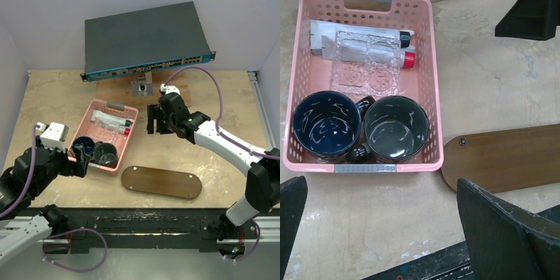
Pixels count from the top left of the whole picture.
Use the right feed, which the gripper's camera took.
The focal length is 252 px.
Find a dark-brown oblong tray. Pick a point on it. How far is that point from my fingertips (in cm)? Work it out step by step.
Where the fingertips would meet: at (380, 183), depth ~ 14.8 cm
Dark-brown oblong tray: at (522, 155), depth ~ 42.2 cm
Ahead = object depth - fingertip depth = 42.2 - 14.8 = 27.4 cm
Right of the fingertips ~ 22.5 cm
Down from the fingertips ~ 0.0 cm
Total distance = sqrt(ahead**2 + right**2 + down**2) = sqrt(27.4**2 + 22.5**2 + 0.0**2) = 35.5 cm
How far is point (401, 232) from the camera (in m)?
0.387
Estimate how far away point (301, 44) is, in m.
0.380
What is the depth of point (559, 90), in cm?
50.3
